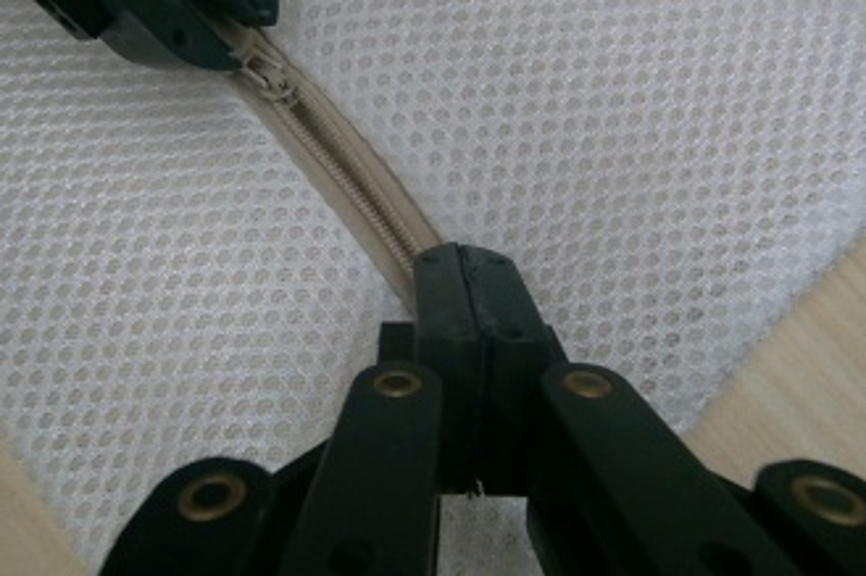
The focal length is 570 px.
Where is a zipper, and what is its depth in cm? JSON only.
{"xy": [338, 161], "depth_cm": 10.4}
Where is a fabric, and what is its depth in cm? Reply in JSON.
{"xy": [654, 114], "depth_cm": 12.0}
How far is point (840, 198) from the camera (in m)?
0.114
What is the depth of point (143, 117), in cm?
10.8
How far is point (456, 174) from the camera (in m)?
0.105
